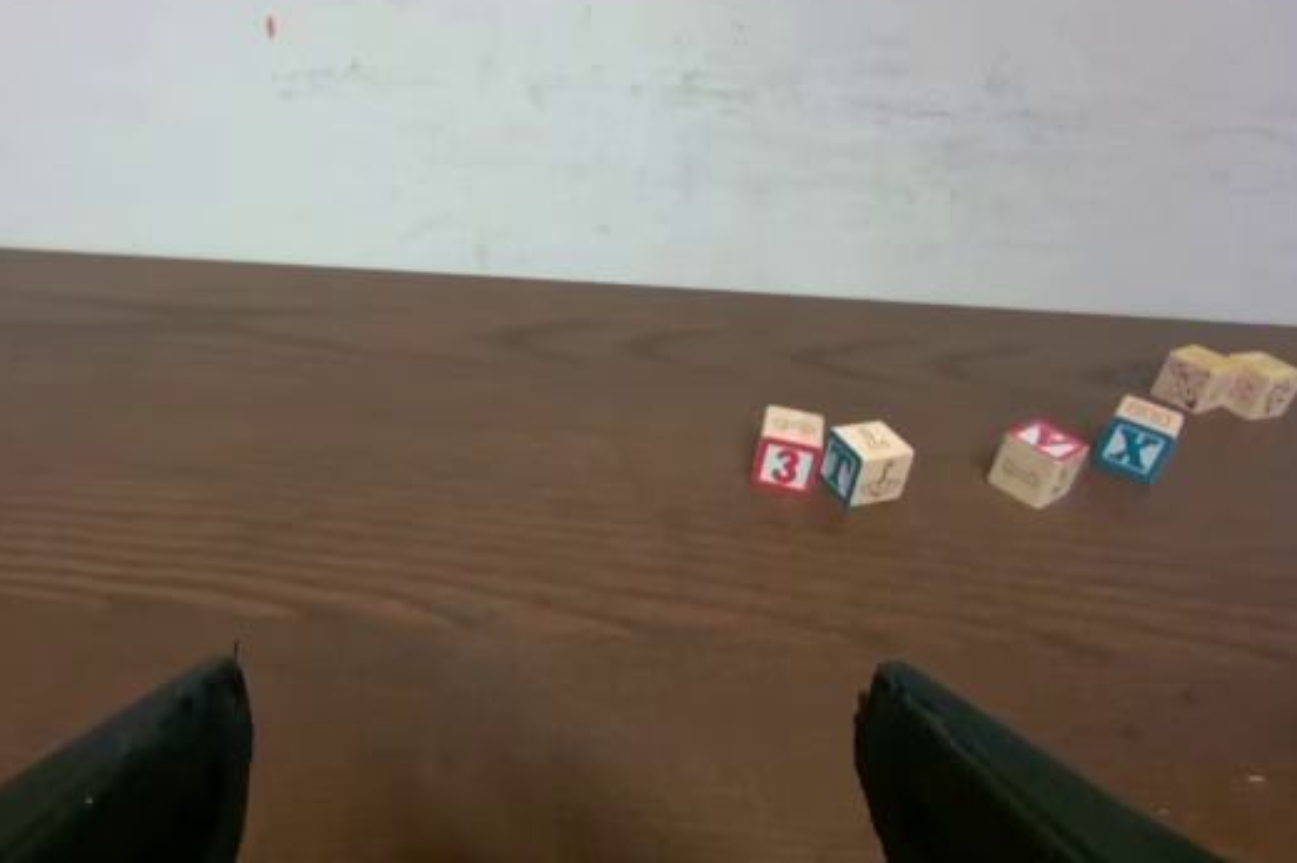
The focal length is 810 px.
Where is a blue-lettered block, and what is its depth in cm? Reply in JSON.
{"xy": [1146, 425], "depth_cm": 42.1}
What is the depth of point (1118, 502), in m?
0.414
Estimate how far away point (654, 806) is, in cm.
26.2
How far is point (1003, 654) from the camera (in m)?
0.324
